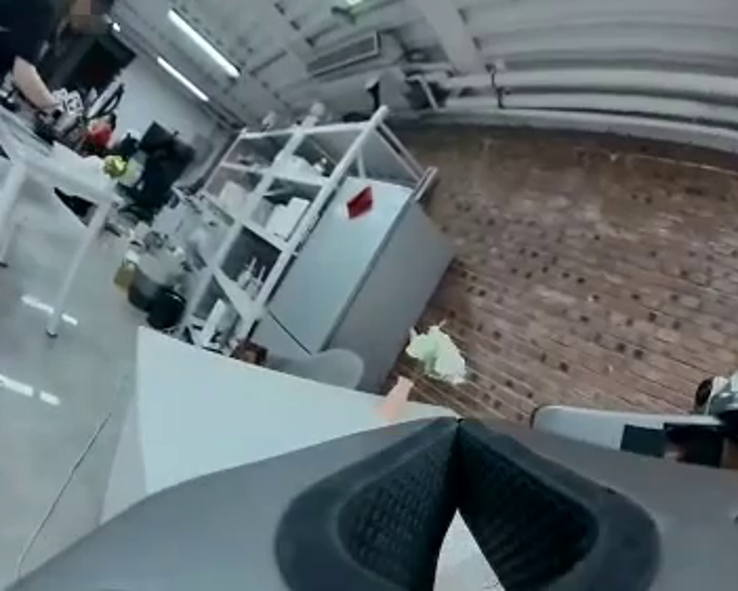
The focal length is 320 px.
How distant is the spot at pixel (354, 137) from the desk at (228, 404) in feet? Round it. Just the number.
6
How distant is the spot at pixel (596, 280) from the spot at pixel (291, 38) in feet? Round it. Just the number.
12
How distant is the spot at pixel (326, 131) from the spot at pixel (331, 150) in feet? Round it. Just the number.
1
How distant is the spot at pixel (257, 219) from the spot at pixel (415, 64) in feet? Round it. Just the number.
6
camera to the spot at pixel (326, 131) distance pls
Use feet. Round it. Just the number.
7
Is the spot at pixel (354, 137) more in the foreground than the desk at (228, 404)? Reply YES or NO.
NO.
Please identify which of the spot at pixel (415, 64) and the spot at pixel (291, 38) is nearest the camera.
spot at pixel (415, 64)
The spot at pixel (331, 150) closer than 10 ft to the lens? Reply YES or NO.
YES.
